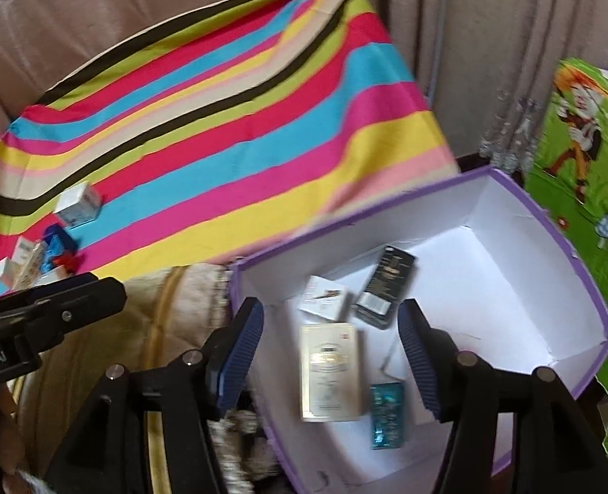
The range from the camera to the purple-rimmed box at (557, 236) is 7.7 in.
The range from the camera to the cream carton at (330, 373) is 9.1 in.
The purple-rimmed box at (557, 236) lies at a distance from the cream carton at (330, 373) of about 10.1 in.
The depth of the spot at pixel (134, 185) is 12.9 in.
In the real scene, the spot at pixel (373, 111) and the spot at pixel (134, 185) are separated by 12.2 in, point to point.
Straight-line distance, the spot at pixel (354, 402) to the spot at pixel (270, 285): 5.4 in.
